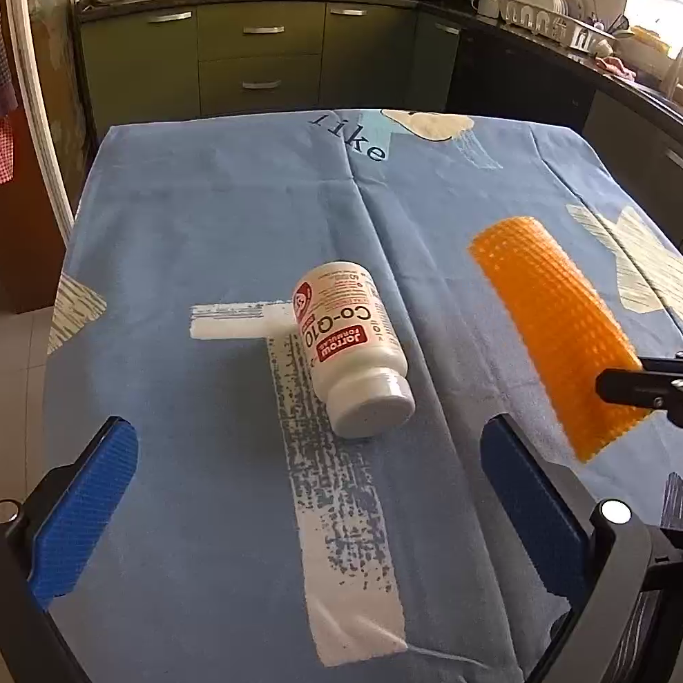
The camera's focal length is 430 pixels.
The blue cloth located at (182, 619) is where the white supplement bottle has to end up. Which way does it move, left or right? Left.
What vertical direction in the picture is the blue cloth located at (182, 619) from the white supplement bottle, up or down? Down.
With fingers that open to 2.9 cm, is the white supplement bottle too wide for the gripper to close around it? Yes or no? Yes.
